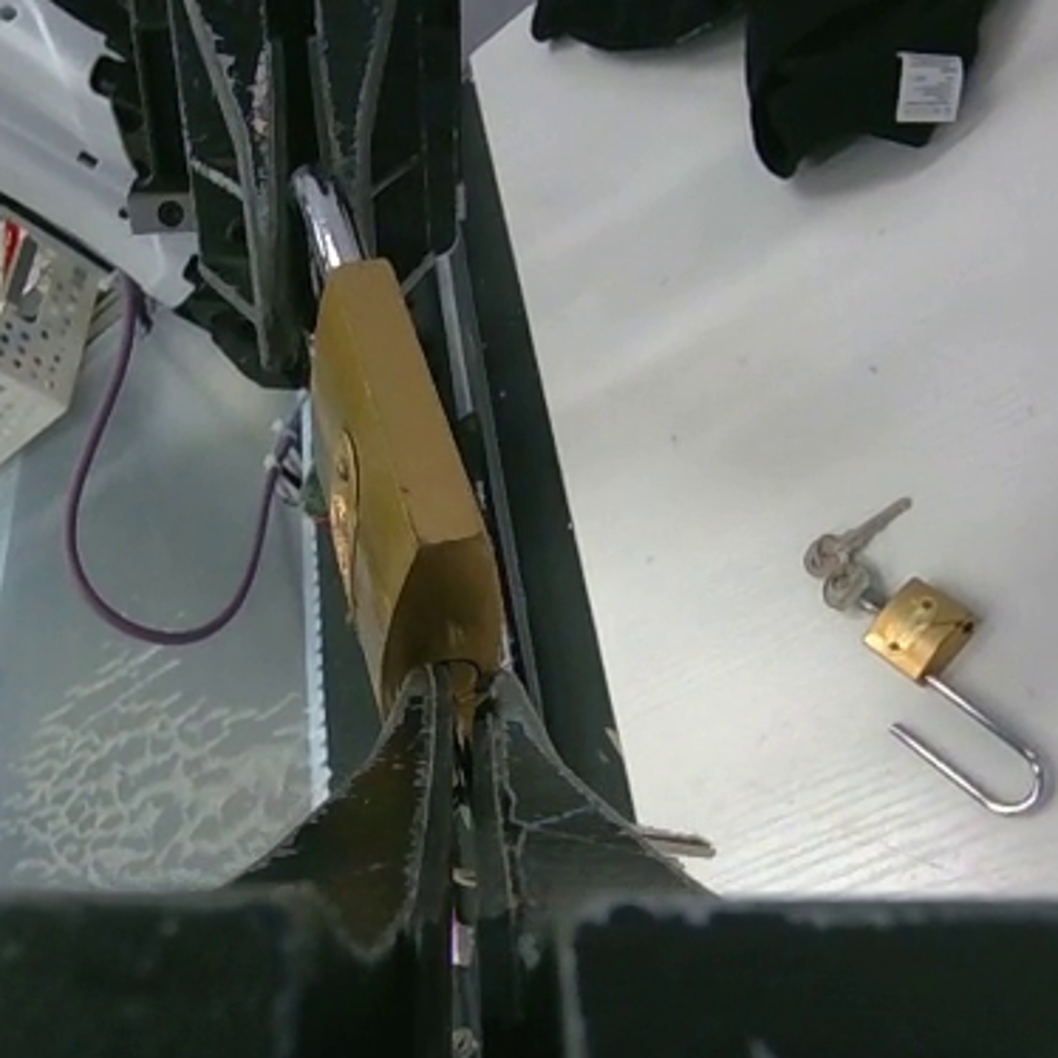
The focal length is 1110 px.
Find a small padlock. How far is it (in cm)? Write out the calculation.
Pixel: (920, 632)
Opposite edges: (885, 602), (955, 656)
Apparent span = √((955 - 885)² + (656 - 602)²) = 88 px
Actual span ≈ 2.9 cm
Distance = focal length · actual span / apparent span = 1110 · 2.9 / 88 = 36.6 cm
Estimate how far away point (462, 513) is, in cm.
12.9
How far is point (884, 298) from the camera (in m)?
0.453
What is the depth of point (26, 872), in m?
0.679
